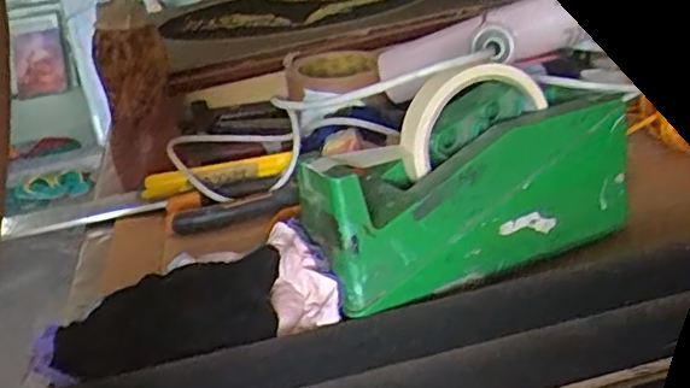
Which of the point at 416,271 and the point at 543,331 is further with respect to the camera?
the point at 416,271

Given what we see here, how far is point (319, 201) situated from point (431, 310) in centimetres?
8.6

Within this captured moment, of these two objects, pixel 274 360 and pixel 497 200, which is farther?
pixel 497 200

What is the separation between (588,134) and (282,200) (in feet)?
0.77

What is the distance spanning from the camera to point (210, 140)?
64.7 centimetres

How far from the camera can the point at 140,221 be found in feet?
1.92

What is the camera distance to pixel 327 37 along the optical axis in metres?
0.73

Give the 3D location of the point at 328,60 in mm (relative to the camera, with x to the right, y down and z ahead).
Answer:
(-17, -135, 720)

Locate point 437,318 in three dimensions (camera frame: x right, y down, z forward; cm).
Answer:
(4.9, 6.6, 37.7)

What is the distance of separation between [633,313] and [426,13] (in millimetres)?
503

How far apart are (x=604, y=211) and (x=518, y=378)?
0.16m

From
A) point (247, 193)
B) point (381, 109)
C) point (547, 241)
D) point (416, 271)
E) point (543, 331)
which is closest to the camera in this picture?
point (543, 331)

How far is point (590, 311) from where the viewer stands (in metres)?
0.37

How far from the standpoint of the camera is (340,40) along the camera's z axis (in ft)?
2.45

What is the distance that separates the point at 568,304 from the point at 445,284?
6.8cm

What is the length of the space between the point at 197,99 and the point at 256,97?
6.1 centimetres

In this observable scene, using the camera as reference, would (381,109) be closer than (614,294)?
No

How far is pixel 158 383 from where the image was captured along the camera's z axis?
0.36m

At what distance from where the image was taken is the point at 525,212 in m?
0.42

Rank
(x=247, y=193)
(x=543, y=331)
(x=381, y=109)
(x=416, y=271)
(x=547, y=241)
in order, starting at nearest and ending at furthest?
(x=543, y=331) < (x=416, y=271) < (x=547, y=241) < (x=247, y=193) < (x=381, y=109)

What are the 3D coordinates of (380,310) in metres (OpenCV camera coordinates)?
(0.020, 0.064, 0.390)

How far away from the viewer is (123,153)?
0.61 metres

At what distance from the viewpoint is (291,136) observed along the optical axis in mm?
627
